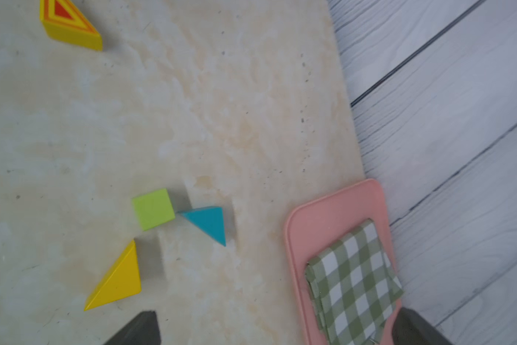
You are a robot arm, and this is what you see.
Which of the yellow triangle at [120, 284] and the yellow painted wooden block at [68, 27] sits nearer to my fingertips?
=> Between the yellow triangle at [120, 284] and the yellow painted wooden block at [68, 27], my fingertips are closest to the yellow triangle.
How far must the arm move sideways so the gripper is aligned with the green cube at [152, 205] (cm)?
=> Laterally, the green cube at [152, 205] lies away from the gripper tips by 11.8 centimeters left.
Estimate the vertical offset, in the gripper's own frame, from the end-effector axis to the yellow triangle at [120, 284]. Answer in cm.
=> The up/down move of the end effector in its own frame that lines it up with the yellow triangle at [120, 284] is 8.4 centimeters down.
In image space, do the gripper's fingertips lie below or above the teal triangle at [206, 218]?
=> In the frame, the gripper's fingertips are below the teal triangle at [206, 218].
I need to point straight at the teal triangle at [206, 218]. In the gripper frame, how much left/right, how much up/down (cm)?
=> Aligning the claw with the teal triangle at [206, 218] in gripper coordinates takes 7.6 centimeters left and 6.4 centimeters down.
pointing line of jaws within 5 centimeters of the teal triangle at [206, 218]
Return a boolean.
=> False
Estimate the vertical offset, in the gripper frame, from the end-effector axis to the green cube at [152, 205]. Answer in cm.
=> The up/down move of the end effector in its own frame that lines it up with the green cube at [152, 205] is 3.8 centimeters down.
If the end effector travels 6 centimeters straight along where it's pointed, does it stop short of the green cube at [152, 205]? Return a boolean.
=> True
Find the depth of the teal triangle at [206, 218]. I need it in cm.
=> From where the picture was taken, the teal triangle at [206, 218] is about 25.5 centimeters away.
